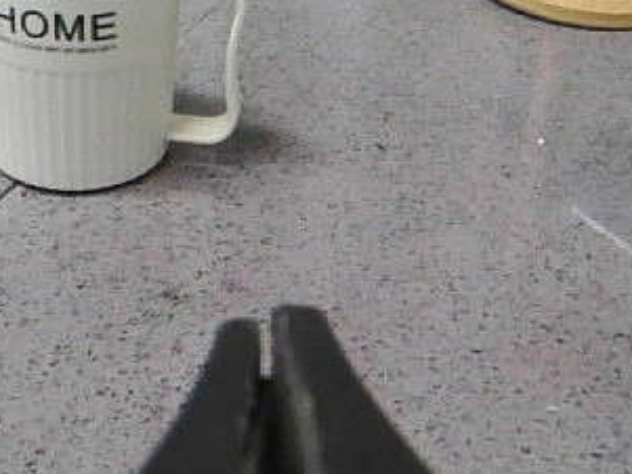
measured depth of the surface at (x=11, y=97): 37 cm
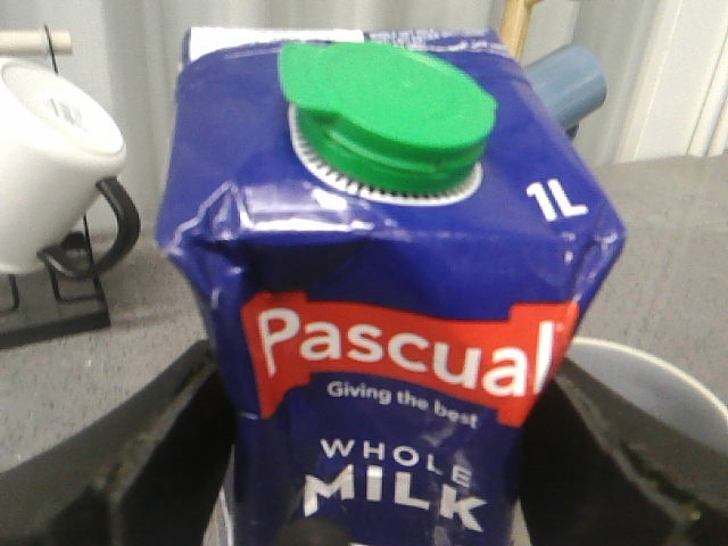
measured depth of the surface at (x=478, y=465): 9 cm
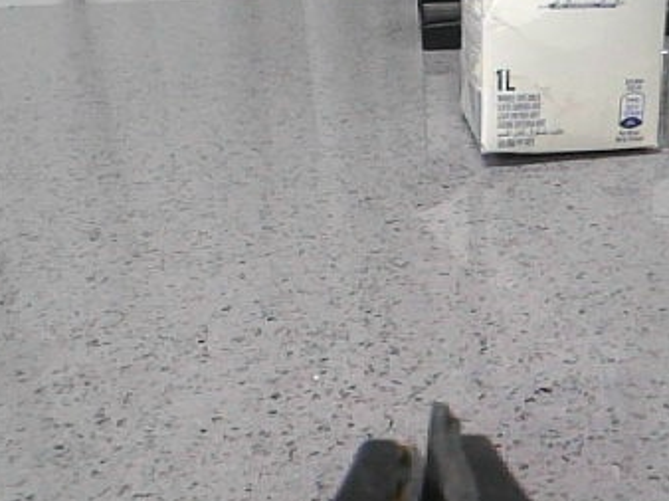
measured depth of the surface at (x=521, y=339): 28 cm
